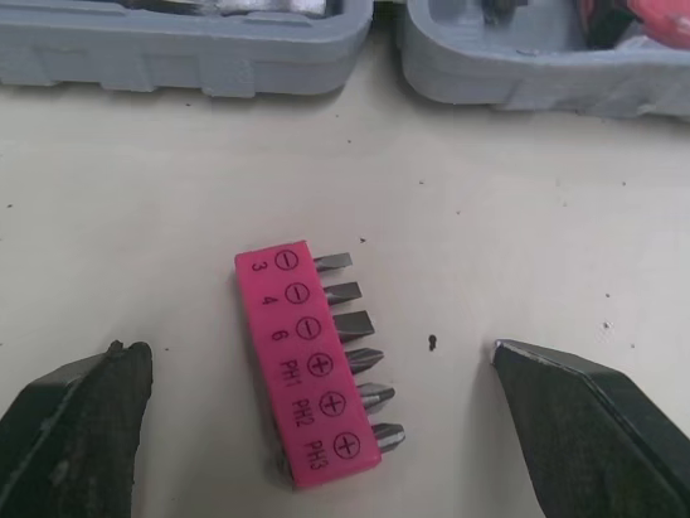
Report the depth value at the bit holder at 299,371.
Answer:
The camera is 8.9 cm from the bit holder at 299,371.
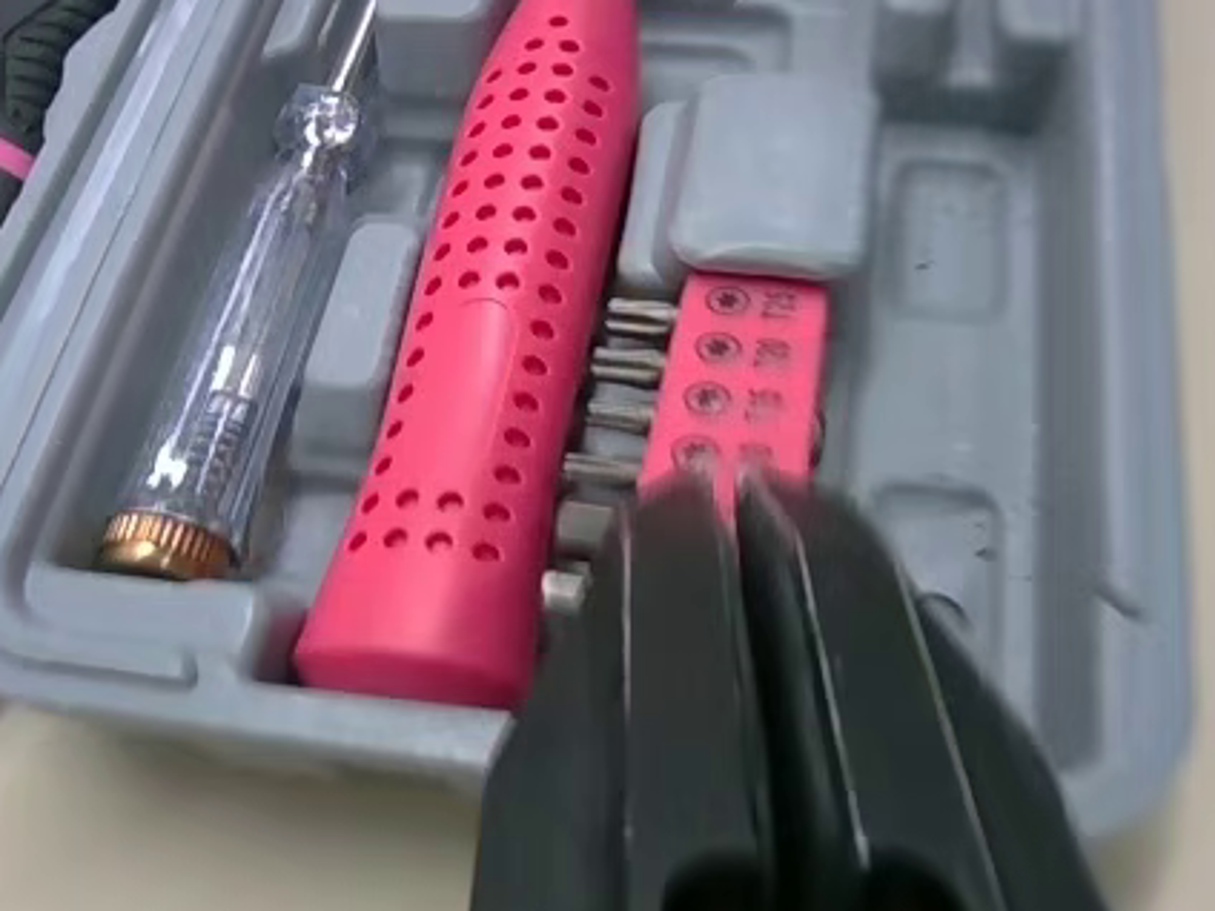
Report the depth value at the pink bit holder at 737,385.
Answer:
The camera is 11.4 cm from the pink bit holder at 737,385.
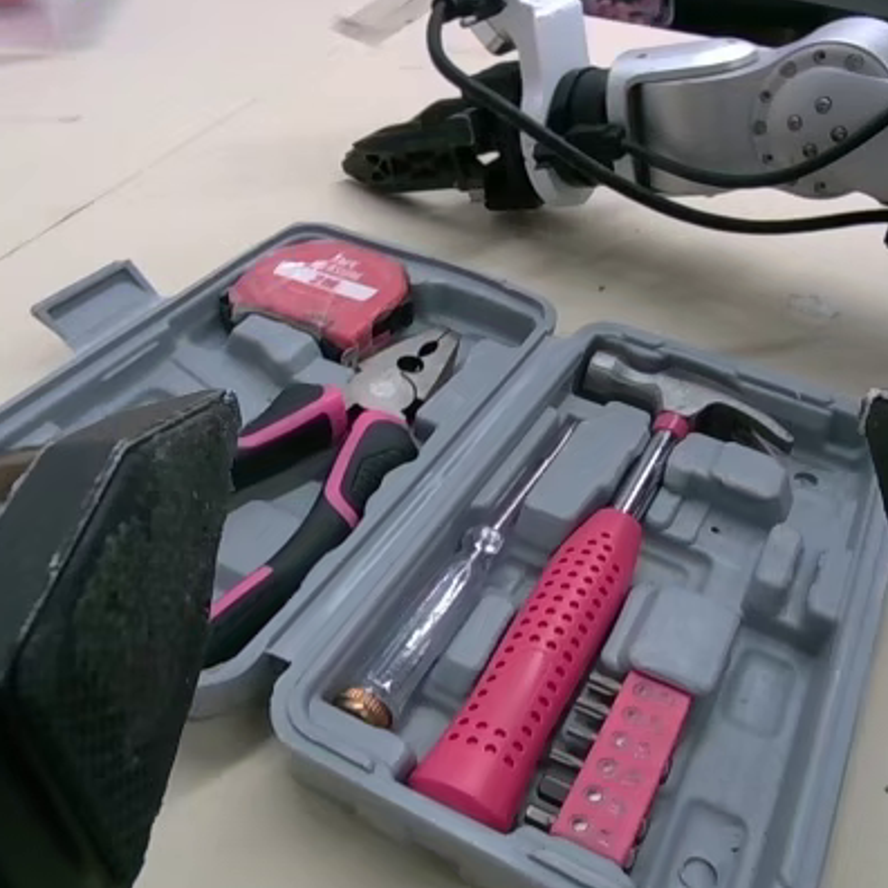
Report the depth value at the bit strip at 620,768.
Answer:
The camera is 18.6 cm from the bit strip at 620,768.
